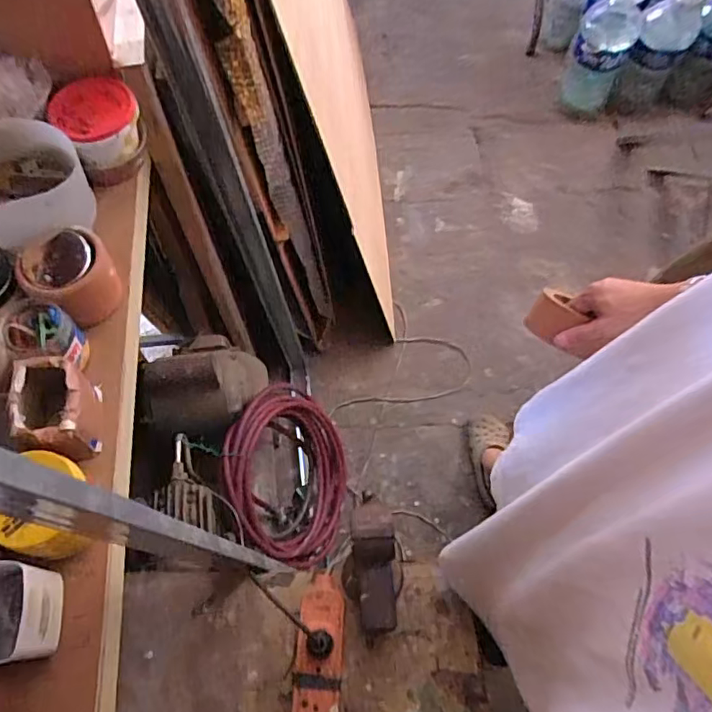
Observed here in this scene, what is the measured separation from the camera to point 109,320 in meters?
0.691

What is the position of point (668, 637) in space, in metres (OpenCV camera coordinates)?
(0.154, 0.141, 0.288)

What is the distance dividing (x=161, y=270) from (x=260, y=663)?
30.55 inches

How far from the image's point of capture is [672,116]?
204.5 cm

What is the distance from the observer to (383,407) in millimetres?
1532

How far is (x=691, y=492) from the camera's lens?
12.05 inches

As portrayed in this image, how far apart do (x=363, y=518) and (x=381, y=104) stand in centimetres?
182.5

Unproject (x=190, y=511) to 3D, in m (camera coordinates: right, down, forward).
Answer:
(-0.265, 0.249, 0.871)

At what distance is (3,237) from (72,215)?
8.0 centimetres

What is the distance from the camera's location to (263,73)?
33.16 inches

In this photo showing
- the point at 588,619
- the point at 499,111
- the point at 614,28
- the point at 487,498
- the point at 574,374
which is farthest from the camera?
the point at 499,111

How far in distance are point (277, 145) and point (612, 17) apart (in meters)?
1.394

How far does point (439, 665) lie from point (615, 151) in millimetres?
1881

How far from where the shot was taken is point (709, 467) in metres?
0.298

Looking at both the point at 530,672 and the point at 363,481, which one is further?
the point at 363,481

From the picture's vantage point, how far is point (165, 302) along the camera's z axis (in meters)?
1.265

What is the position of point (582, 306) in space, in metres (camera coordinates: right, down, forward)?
(0.271, -0.057, 0.717)

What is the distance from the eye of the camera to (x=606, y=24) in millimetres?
1822

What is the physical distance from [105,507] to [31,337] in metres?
0.349

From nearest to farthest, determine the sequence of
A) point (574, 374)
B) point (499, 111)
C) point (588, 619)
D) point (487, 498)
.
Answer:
point (588, 619), point (574, 374), point (487, 498), point (499, 111)

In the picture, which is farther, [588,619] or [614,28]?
[614,28]

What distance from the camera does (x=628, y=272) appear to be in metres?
1.855

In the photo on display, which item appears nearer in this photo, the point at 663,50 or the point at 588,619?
the point at 588,619
